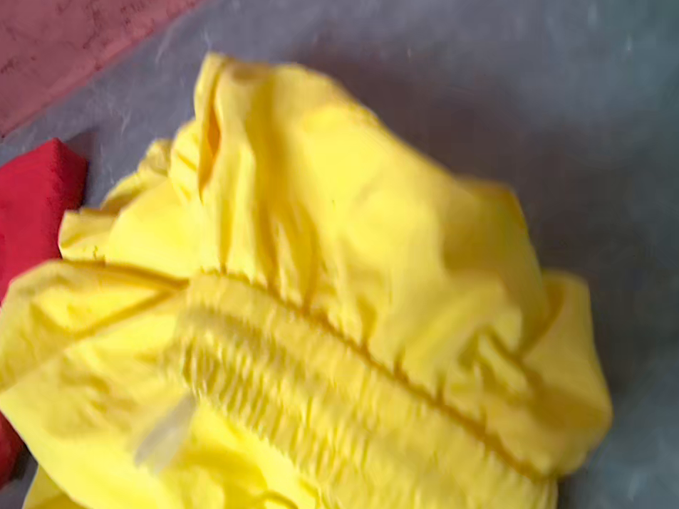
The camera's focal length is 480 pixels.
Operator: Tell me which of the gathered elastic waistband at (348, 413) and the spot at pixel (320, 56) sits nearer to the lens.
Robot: the gathered elastic waistband at (348, 413)
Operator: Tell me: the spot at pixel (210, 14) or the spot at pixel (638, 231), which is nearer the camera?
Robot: the spot at pixel (638, 231)
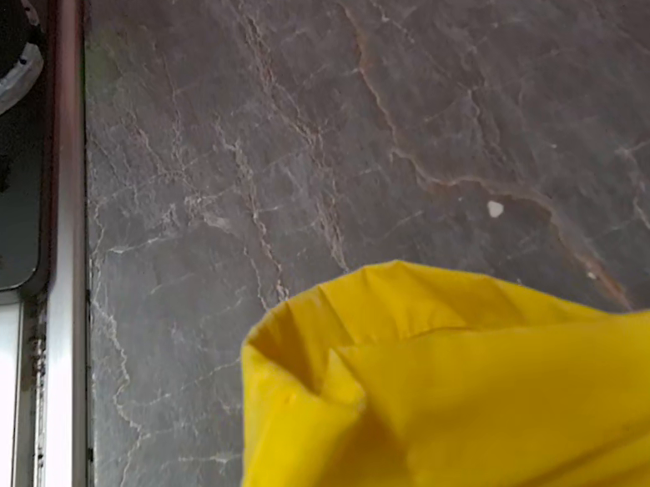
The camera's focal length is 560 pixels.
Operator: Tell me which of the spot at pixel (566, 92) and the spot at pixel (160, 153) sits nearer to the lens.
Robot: the spot at pixel (160, 153)
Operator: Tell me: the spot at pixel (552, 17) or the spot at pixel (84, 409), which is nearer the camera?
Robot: the spot at pixel (84, 409)
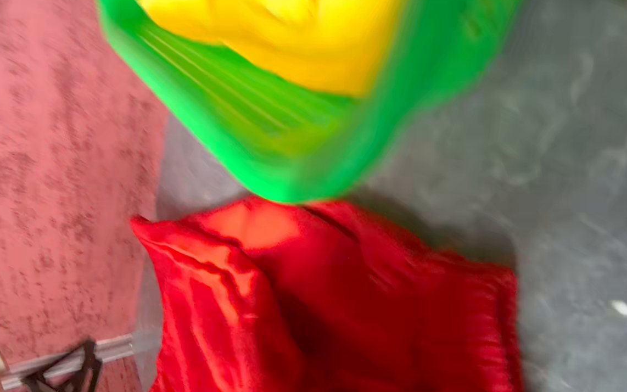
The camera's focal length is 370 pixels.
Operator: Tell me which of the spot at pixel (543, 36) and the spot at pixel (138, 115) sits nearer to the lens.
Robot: the spot at pixel (543, 36)
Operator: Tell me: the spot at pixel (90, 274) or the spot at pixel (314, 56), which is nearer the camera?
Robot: the spot at pixel (314, 56)
